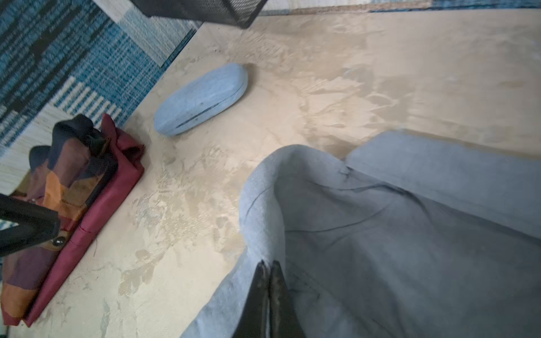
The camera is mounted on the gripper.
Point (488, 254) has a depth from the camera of 103 millimetres.
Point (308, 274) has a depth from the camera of 140 millimetres.
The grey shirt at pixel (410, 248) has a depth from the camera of 119 millimetres.
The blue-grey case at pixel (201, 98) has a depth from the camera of 248 millimetres.
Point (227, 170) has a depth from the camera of 223 millimetres.
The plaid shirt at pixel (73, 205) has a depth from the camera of 268 millimetres.
